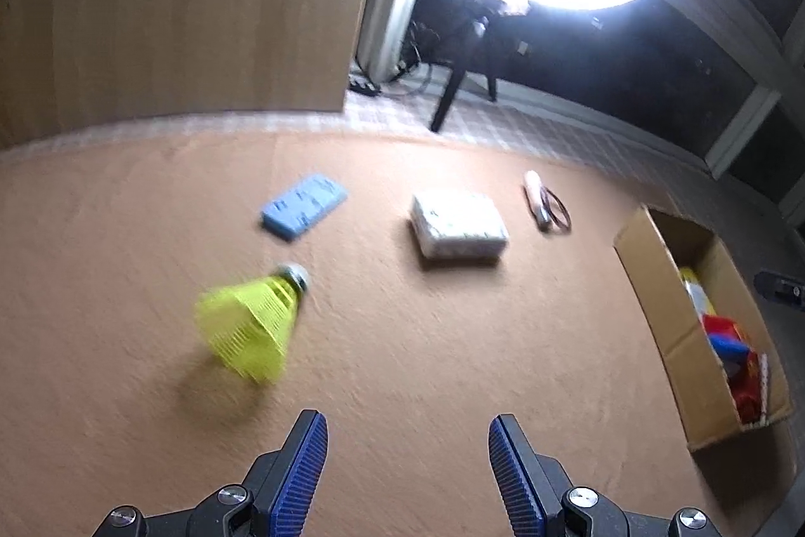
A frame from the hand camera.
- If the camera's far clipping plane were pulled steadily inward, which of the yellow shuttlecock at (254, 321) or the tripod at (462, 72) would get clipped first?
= the tripod
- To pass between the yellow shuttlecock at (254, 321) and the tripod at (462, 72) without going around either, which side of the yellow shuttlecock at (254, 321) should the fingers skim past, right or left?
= right
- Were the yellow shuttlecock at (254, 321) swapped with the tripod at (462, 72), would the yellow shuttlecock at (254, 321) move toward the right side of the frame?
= yes
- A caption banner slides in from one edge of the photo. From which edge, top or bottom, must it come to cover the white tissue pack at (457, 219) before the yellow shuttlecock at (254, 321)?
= top
